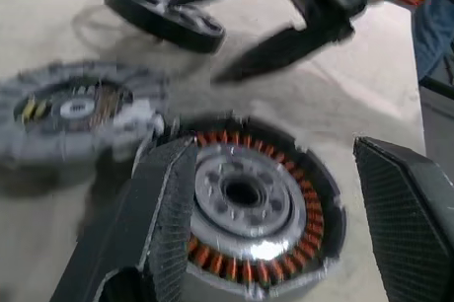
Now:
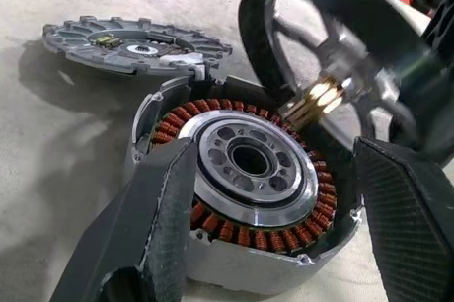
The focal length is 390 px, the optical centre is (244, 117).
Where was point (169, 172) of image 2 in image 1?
on the gripper
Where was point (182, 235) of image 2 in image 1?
on the gripper
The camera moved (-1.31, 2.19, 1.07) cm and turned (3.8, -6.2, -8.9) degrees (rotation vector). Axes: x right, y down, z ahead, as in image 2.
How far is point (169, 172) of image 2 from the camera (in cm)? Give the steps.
Same point in image 1: it moves with the camera, so can't triangulate
Depth by eye ≈ 8.6 cm
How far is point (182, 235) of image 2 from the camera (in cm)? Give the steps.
Same point in image 1: it moves with the camera, so can't triangulate
Depth by eye ≈ 9.9 cm
